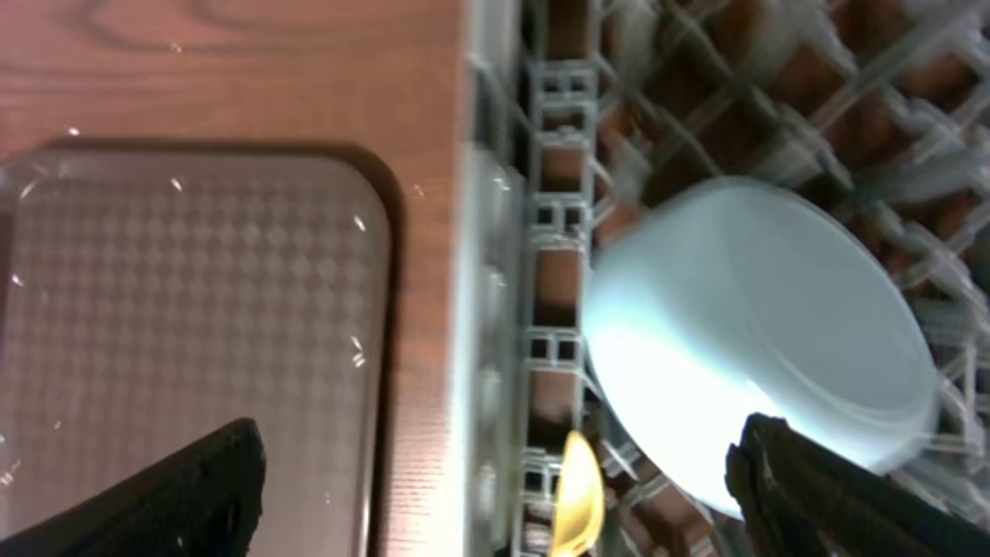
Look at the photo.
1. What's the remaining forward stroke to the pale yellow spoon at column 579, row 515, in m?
0.091
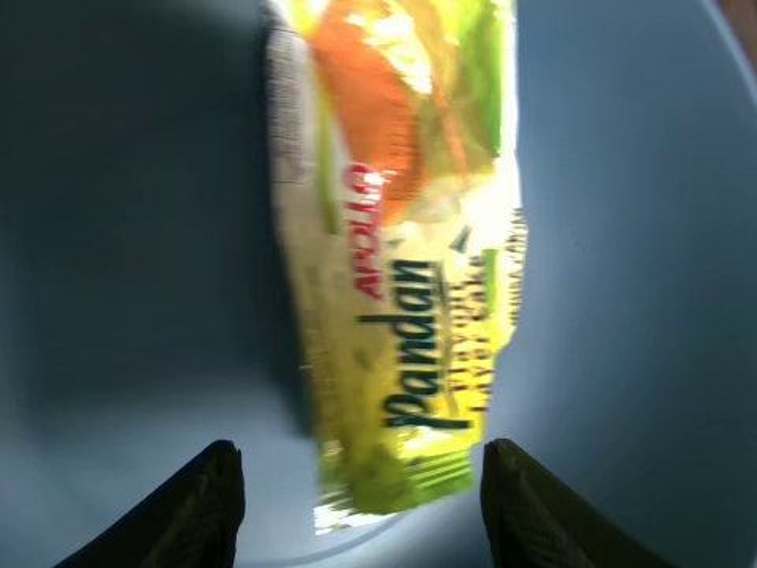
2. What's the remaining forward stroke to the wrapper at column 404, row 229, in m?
0.042
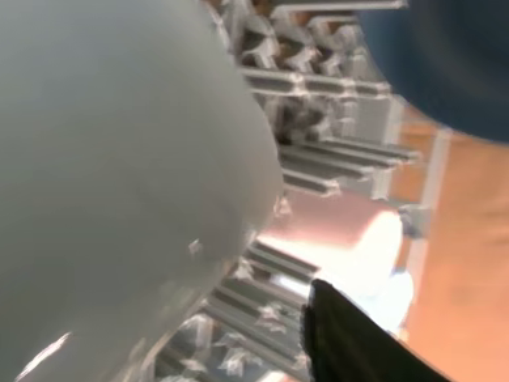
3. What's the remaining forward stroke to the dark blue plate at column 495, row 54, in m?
0.180
